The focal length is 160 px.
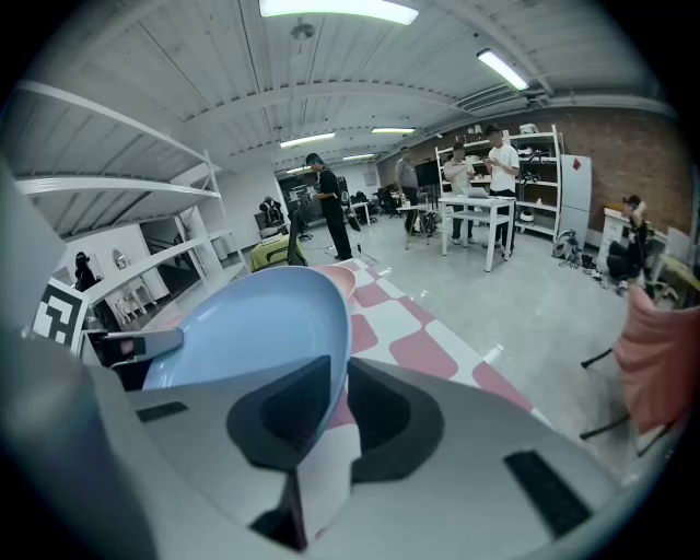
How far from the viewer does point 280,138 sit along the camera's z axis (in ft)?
10.15

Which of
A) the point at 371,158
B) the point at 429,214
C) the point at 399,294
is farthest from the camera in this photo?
the point at 371,158

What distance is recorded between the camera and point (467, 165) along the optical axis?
1771 millimetres

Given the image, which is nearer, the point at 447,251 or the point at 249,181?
the point at 447,251

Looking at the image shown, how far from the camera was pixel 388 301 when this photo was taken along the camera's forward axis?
1.026 ft

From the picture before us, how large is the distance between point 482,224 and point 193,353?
15.266 ft

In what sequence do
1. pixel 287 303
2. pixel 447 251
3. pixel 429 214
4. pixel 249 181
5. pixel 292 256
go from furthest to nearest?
pixel 249 181, pixel 429 214, pixel 447 251, pixel 292 256, pixel 287 303

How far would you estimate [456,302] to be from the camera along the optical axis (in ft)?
4.28

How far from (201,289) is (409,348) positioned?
169.6cm

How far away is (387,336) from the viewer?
23.8cm

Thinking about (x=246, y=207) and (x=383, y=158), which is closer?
(x=246, y=207)

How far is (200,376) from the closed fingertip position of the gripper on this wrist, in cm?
15.1

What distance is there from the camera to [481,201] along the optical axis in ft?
4.26

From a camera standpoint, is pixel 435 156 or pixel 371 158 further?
pixel 371 158

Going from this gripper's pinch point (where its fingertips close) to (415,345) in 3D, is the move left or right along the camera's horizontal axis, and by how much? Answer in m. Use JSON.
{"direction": "right", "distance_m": 0.111}

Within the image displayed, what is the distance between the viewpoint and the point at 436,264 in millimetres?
1973

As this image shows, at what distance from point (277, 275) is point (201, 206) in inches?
247.50

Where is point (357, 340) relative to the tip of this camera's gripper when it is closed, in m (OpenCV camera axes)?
(0.033, 0.041, 0.138)

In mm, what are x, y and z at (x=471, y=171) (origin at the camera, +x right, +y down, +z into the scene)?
(1939, -1605, 1790)

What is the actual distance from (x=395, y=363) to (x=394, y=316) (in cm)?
9.3

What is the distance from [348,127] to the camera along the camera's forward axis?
132.32 inches

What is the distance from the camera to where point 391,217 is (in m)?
5.56

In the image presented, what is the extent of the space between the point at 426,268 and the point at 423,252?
570mm

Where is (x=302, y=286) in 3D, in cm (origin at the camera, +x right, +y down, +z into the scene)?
(-4.0, 0.7, 17.0)

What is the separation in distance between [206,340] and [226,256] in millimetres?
5927

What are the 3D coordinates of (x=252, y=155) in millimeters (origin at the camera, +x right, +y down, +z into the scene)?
(-2327, -3274, 3440)

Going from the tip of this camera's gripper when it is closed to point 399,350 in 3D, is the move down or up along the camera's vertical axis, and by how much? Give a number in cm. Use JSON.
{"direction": "down", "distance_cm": 4.4}
